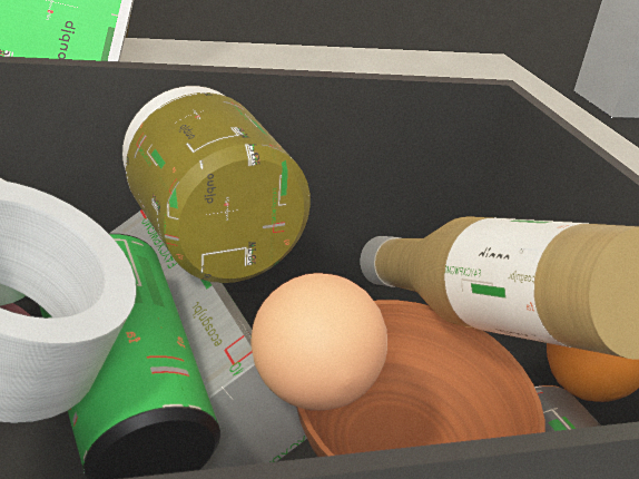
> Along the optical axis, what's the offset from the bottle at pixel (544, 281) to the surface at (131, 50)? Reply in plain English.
Around 71.7 cm deeper.
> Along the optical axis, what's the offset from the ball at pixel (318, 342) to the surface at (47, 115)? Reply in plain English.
Around 18.8 cm deeper.
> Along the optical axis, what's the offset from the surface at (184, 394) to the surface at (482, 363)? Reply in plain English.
Around 11.5 cm deeper.
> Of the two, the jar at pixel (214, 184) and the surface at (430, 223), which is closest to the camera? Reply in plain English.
The jar at pixel (214, 184) sits closer.
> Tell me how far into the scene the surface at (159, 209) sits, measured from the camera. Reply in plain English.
I'd say 65.3 cm.
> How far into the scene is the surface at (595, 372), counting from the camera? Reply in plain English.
Depth: 70.2 cm.
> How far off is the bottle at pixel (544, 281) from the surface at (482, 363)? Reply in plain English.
I'd say 13.0 cm.
